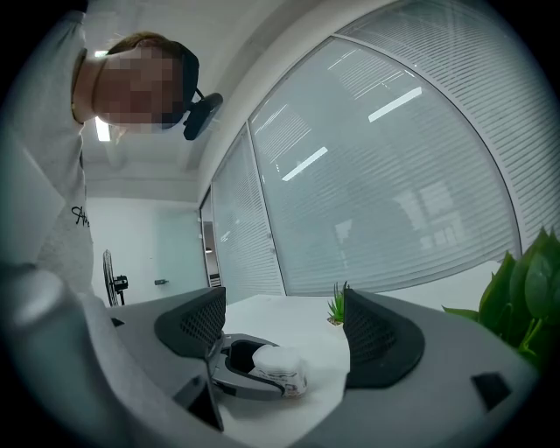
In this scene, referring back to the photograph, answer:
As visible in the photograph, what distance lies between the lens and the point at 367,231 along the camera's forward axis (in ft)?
1.478

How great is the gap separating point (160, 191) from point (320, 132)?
9.610 ft

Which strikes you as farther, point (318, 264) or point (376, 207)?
point (318, 264)

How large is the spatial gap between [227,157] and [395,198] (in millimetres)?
1699

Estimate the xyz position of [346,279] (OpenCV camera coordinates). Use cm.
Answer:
(26.9, 23.0, 50.3)

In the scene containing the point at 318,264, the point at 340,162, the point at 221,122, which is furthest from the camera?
the point at 221,122

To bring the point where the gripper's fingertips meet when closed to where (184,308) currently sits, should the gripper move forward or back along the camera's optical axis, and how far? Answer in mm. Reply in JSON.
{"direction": "back", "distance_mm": 60}

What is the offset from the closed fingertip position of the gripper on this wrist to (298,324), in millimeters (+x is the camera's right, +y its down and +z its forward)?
(61, 265, 258)

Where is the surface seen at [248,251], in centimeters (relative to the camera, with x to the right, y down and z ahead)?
(-27.1, 21.3, 103.0)

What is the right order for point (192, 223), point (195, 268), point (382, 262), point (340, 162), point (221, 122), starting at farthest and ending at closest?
1. point (192, 223)
2. point (195, 268)
3. point (221, 122)
4. point (340, 162)
5. point (382, 262)

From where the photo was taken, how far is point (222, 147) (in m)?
1.528

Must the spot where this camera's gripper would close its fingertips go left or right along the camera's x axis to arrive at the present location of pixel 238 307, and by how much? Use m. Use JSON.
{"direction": "left", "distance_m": 0.239}

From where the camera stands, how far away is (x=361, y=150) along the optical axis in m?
0.449

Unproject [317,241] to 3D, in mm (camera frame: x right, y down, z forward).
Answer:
(164, 76, 606)

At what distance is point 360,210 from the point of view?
469 millimetres

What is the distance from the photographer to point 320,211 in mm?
593

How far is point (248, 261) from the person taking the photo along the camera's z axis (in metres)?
1.033

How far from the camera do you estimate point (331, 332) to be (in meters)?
0.274

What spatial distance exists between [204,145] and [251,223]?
8.091 ft

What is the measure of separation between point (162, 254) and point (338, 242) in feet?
8.348

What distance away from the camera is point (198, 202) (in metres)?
2.410

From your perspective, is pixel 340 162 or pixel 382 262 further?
pixel 340 162

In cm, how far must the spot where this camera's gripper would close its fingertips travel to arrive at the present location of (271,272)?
75.7

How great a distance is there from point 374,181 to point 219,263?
1.712 m

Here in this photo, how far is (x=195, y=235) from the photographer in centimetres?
221.2

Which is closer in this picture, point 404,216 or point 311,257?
point 404,216

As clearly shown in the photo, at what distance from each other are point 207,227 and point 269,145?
7.078ft
